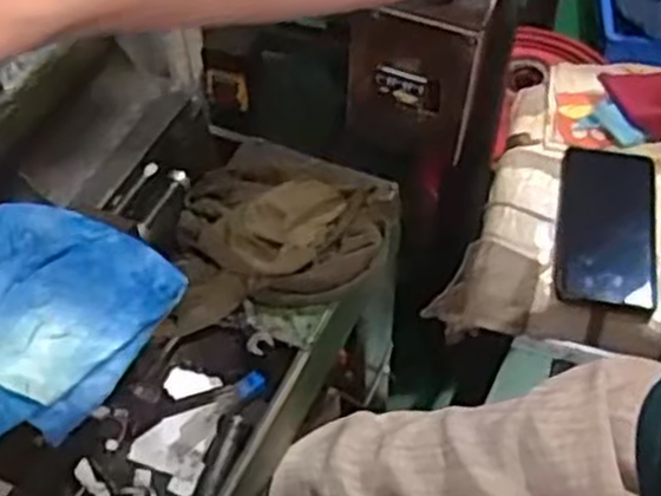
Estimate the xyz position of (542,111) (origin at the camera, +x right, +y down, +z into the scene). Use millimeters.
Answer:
(191, -123, 805)

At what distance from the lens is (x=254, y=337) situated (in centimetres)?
62.3

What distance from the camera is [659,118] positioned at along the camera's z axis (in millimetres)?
762

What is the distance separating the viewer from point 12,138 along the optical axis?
1.686 feet

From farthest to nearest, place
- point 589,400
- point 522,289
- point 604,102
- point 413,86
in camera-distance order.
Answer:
point 413,86
point 604,102
point 522,289
point 589,400

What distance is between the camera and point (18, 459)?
40.9 centimetres

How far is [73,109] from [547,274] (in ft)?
1.229

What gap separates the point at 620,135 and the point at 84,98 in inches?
17.97

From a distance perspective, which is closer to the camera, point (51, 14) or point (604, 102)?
point (51, 14)

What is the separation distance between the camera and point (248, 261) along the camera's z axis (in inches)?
24.68

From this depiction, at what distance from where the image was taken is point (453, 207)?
112.7 centimetres

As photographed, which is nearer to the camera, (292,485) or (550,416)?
(550,416)

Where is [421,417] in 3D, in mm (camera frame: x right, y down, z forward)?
(62, 114, 602)

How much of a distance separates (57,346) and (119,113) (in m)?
0.238

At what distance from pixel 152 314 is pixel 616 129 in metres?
0.493

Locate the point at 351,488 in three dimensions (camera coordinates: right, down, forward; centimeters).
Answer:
(1.4, 15.8, 58.6)

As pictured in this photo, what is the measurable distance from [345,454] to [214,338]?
0.140 metres

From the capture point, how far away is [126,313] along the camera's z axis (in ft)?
1.412

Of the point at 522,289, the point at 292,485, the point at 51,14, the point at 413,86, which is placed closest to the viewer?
the point at 51,14

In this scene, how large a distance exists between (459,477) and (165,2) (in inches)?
12.75

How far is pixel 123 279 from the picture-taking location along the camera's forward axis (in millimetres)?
441

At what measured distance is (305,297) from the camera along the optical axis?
0.640m

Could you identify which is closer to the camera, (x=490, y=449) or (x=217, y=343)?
(x=490, y=449)
